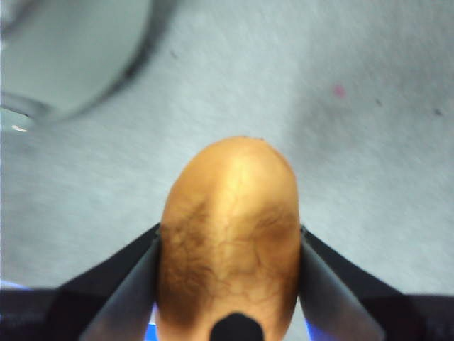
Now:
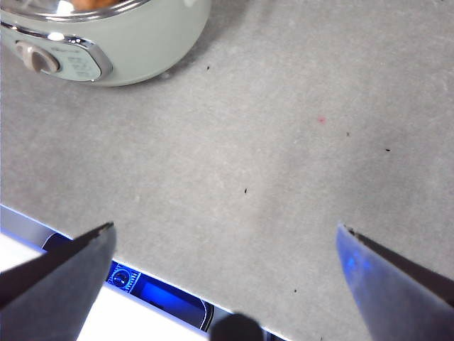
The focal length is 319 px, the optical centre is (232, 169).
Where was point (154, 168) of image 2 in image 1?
[139, 202]
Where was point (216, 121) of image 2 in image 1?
[199, 126]
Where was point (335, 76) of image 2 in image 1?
[347, 20]
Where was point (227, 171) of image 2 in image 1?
hidden
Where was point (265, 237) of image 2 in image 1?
hidden
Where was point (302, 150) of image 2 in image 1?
[318, 139]
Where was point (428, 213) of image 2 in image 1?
out of view
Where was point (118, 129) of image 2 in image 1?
[86, 165]
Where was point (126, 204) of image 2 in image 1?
hidden
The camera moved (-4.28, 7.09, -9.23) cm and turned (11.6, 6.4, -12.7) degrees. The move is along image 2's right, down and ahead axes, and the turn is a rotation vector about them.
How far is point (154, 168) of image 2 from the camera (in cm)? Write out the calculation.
Same point in image 1: (139, 202)
Lens distortion: small
Corrected for the turn = (139, 202) rotated by (-11.6, -6.4, 12.7) degrees = (82, 244)
Disparity in y = 244 - 168 = 76 px
Pixels from centre = 244 - 169 = 75 px
Depth = (focal length * move down - pixels from centre * move ahead) / disparity = (319 * 7.09 - 75 * (-9.23)) / 76 = (2261.71 - (-692.25)) / 76 = 2953.96 / 76 = 38.9 cm
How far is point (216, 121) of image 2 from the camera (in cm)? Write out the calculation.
Same point in image 1: (199, 126)
Lens distortion: small
Corrected for the turn = (199, 126) rotated by (-11.6, -6.4, 12.7) degrees = (166, 180)
Disparity in y = 180 - 121 = 59 px
Pixels from centre = 180 - 169 = 11 px
Depth = (focal length * move down - pixels from centre * move ahead) / disparity = (319 * 7.09 - 11 * (-9.23)) / 59 = (2261.71 - (-101.53)) / 59 = 2363.24 / 59 = 40.1 cm
